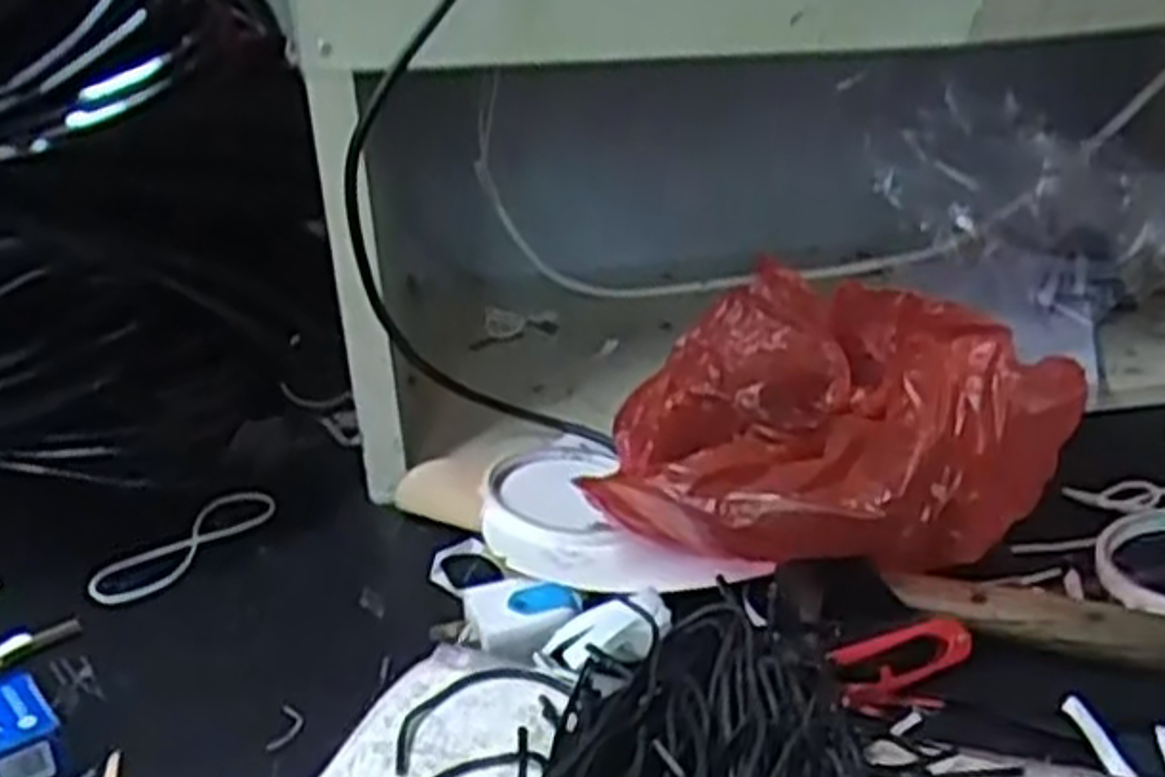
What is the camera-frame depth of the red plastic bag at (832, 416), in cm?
56.6
